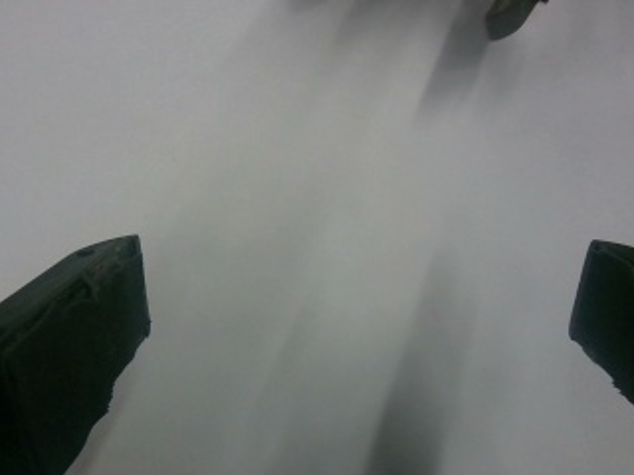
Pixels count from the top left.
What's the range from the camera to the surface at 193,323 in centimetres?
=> 14.7 centimeters
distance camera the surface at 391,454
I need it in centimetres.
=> 13.0 centimeters
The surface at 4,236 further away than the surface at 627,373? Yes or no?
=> Yes
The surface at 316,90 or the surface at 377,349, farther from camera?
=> The surface at 316,90
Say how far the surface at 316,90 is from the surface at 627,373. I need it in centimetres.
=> 16.5 centimeters
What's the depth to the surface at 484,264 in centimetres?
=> 16.0 centimeters
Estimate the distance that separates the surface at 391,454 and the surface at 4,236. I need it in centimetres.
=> 15.9 centimeters
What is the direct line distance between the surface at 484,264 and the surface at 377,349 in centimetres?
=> 5.3 centimeters
